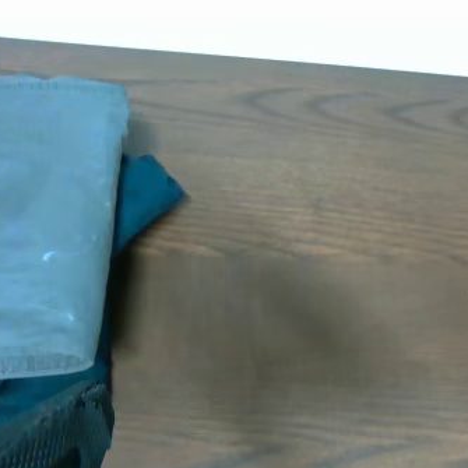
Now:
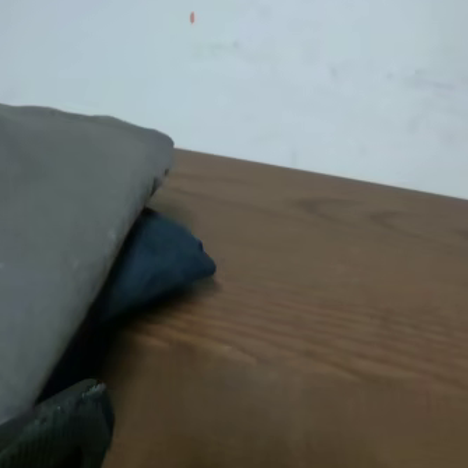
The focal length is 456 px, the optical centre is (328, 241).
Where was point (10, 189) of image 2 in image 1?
[28, 185]
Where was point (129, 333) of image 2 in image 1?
[132, 247]
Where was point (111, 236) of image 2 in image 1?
[107, 204]
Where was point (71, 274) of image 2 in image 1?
[94, 244]
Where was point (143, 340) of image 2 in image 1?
[144, 251]
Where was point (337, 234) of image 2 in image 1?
[278, 129]
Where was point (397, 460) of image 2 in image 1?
[321, 310]
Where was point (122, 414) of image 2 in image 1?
[144, 305]
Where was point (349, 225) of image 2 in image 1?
[288, 118]
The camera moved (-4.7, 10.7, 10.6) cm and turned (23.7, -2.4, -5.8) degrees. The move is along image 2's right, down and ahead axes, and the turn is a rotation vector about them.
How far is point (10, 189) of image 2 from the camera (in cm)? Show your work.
Match in image 1: (28, 185)
Lens distortion: too large to triangulate
Depth by eye ≈ 24.0 cm
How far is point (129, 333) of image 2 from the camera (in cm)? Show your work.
Match in image 1: (132, 247)
Lens distortion: small
With the camera's turn undone = (132, 247) rotated by (-23.7, 2.4, 5.8) degrees = (129, 425)
Shift in y = 425 - 333 = 92 px
Pixels from centre = 425 - 241 = 184 px
Depth = (focal length * move down - pixels from centre * move ahead) / shift = (456 * 10.7 - 184 * 10.6) / 92 = (4879.2 - 1950.4) / 92 = 2928.8 / 92 = 31.8 cm
